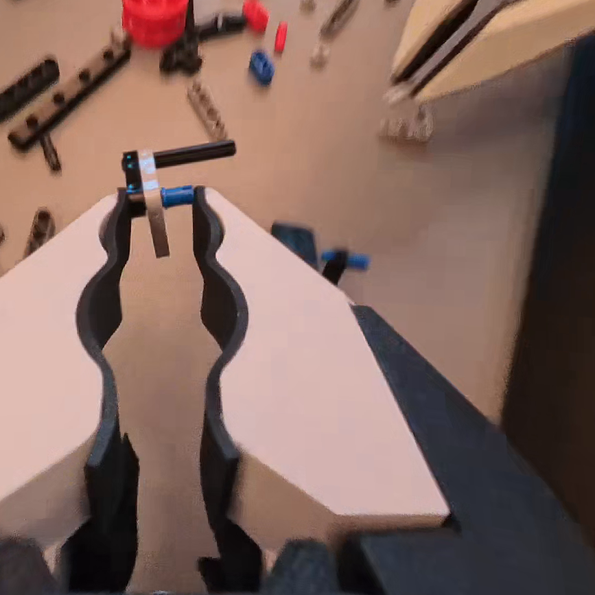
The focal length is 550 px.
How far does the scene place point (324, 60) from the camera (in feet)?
0.877

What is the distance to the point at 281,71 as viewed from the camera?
0.850 ft

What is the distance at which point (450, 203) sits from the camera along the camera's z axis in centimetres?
26.0

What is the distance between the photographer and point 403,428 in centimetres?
8.0

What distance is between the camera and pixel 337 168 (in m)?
0.250

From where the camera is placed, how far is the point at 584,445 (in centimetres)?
21.6

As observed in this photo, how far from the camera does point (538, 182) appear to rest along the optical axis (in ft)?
0.905

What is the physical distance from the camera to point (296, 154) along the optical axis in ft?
0.810
